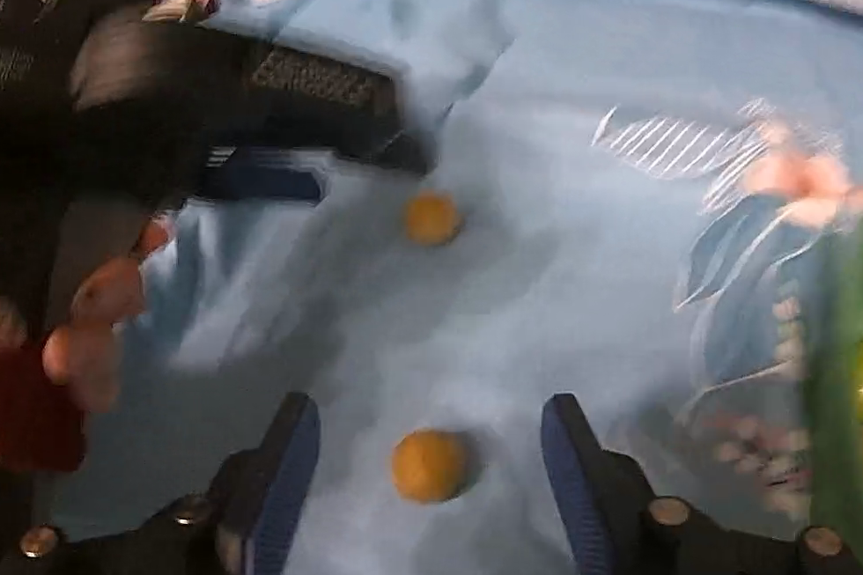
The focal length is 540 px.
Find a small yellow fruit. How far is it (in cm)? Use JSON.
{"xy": [426, 463], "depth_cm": 17.2}
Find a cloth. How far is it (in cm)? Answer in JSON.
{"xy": [598, 82], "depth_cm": 33.0}
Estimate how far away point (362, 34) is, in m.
0.42
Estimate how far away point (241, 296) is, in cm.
25.9
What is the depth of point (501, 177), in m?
0.28
